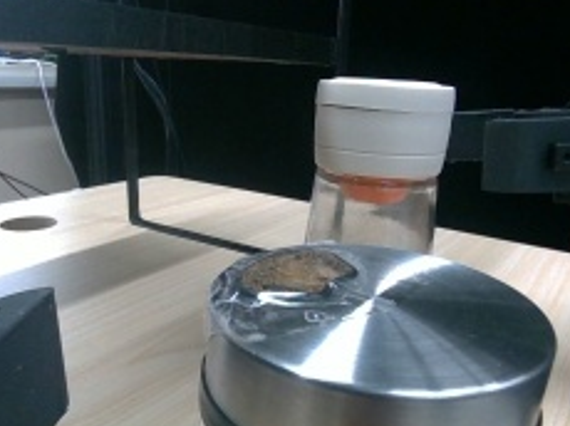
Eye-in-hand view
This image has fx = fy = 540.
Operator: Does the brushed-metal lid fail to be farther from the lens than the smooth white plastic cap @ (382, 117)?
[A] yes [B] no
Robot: A
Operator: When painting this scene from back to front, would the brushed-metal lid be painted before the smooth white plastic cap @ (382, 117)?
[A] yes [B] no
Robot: B
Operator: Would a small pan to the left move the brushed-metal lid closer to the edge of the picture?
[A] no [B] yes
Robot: B
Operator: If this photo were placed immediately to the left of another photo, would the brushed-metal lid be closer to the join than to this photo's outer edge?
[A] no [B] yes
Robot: B
